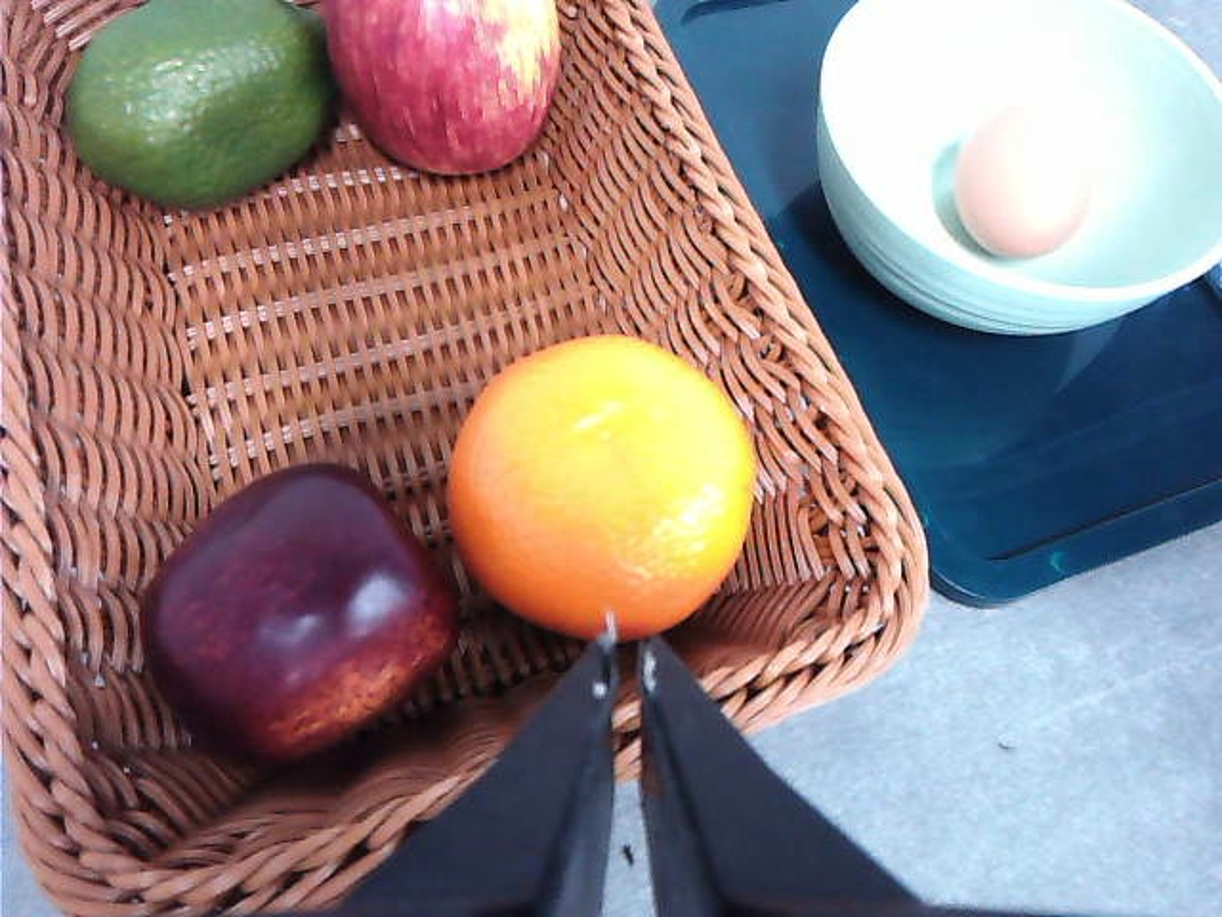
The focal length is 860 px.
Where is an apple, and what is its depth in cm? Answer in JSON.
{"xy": [298, 612], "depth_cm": 17.7}
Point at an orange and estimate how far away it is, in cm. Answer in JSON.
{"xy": [604, 463], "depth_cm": 19.6}
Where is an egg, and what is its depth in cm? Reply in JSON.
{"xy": [1024, 167], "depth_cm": 31.5}
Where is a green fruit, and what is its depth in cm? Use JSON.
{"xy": [197, 96], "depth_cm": 24.4}
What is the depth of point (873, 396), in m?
0.29
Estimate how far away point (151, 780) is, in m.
0.18
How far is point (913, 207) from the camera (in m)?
0.33
